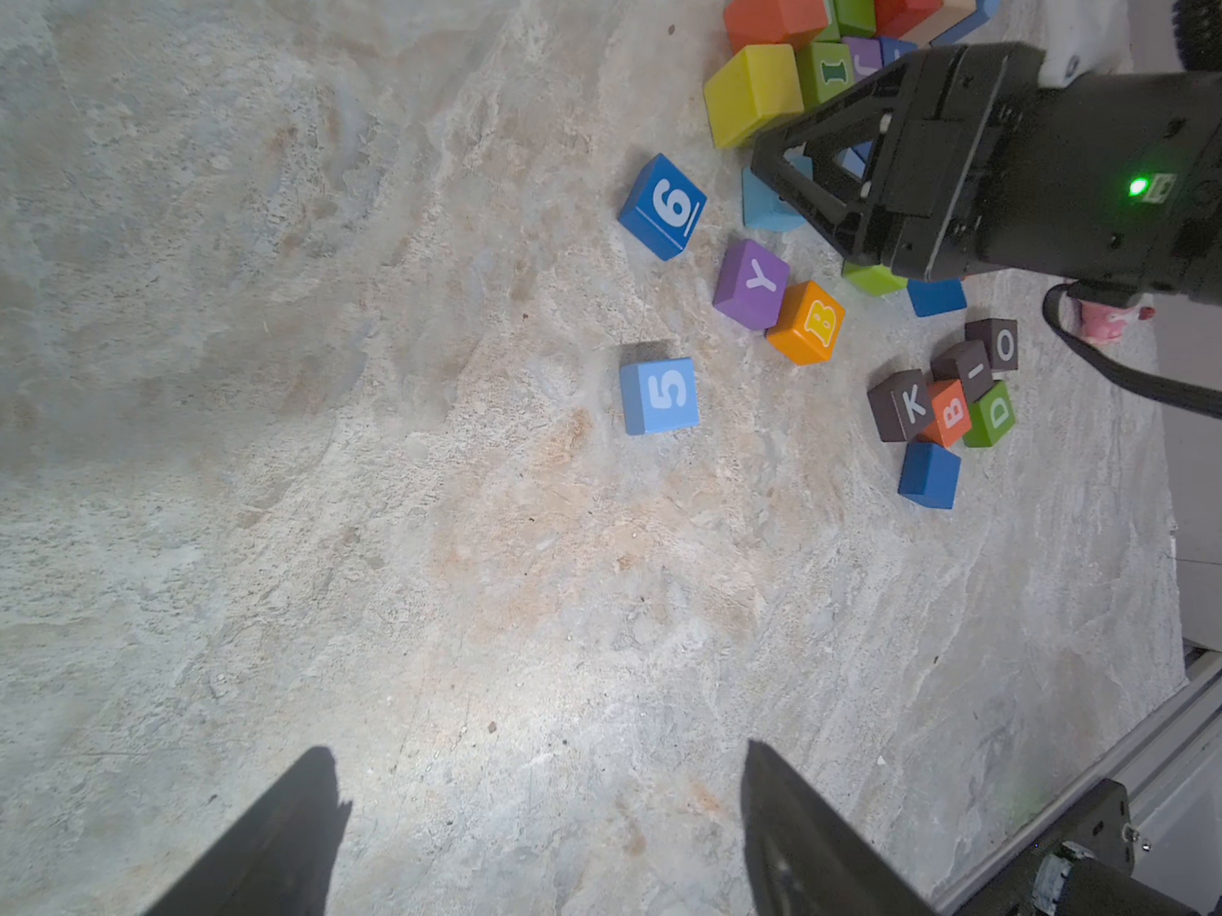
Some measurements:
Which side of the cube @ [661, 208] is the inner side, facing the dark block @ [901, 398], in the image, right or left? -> Right.
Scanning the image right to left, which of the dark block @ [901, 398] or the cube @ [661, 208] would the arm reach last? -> The cube.
